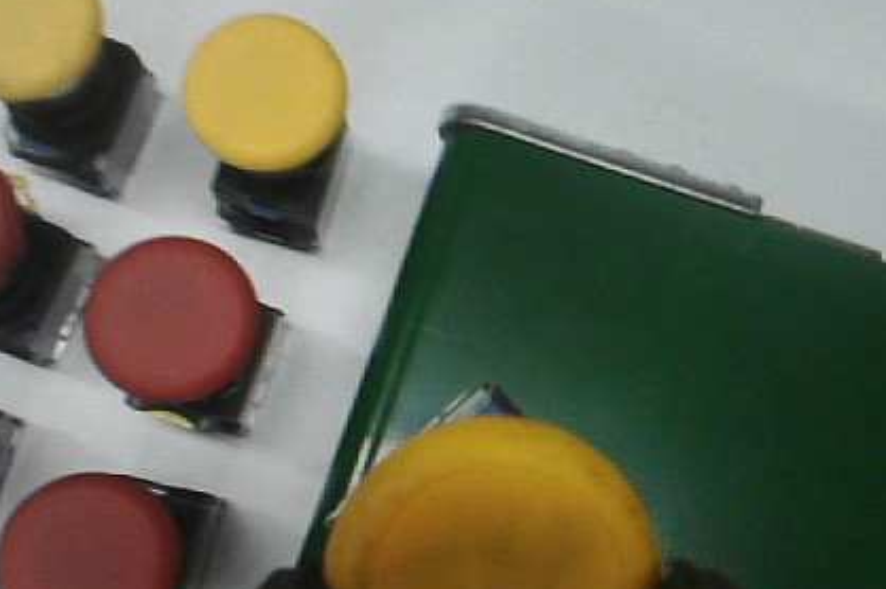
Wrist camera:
<question>Pushing the yellow button at pixel (263, 77) rightward: does that bring it nearer the image centre?</question>
<answer>Yes.</answer>
<question>When the yellow button at pixel (263, 77) is dragged toward the photo's centre, which side of it leads, left or right?</question>
<answer>Right.</answer>
